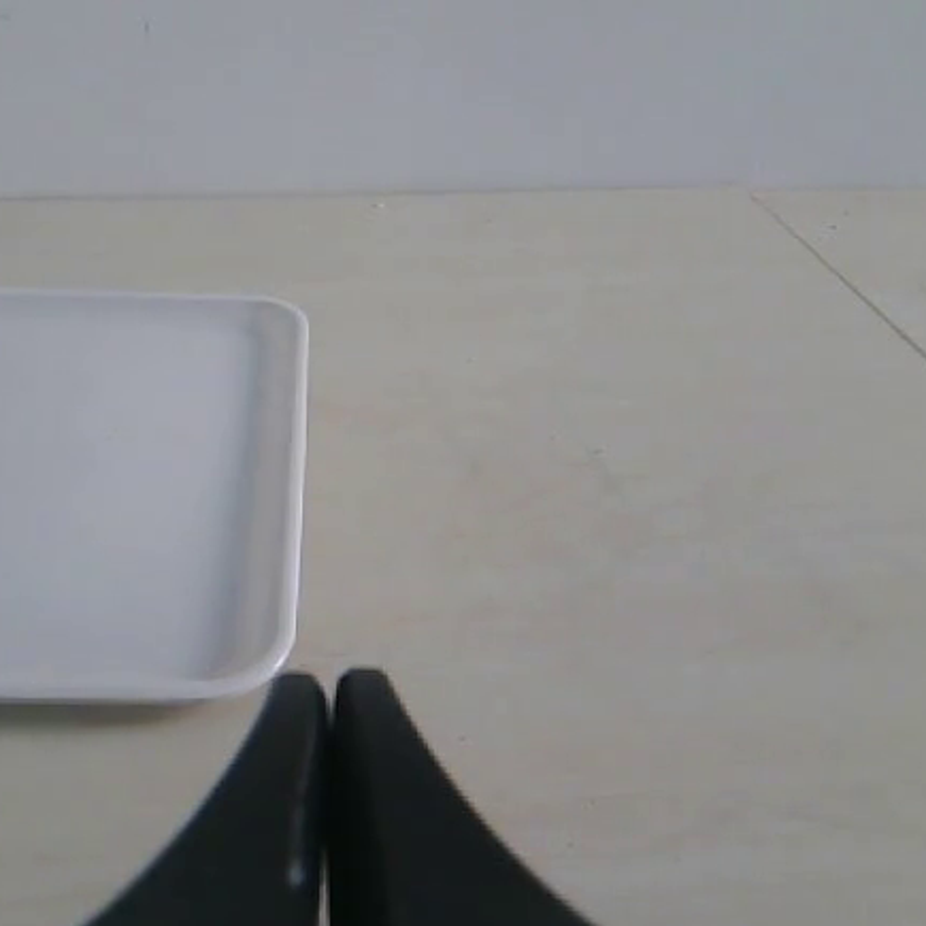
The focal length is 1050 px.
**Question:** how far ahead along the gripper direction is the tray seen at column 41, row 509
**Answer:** 0.276 m

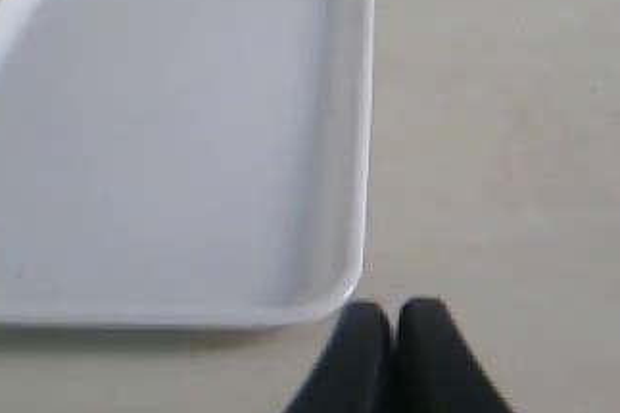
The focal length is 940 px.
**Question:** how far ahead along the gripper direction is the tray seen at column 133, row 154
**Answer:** 0.276 m

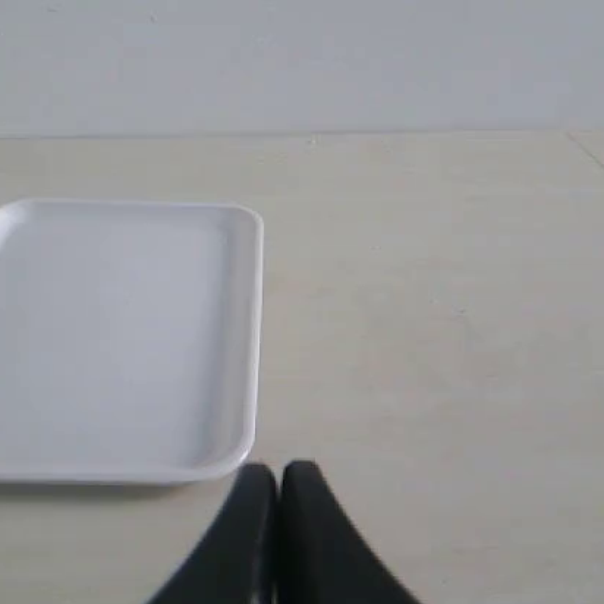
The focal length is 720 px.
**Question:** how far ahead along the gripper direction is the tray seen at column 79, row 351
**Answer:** 0.276 m

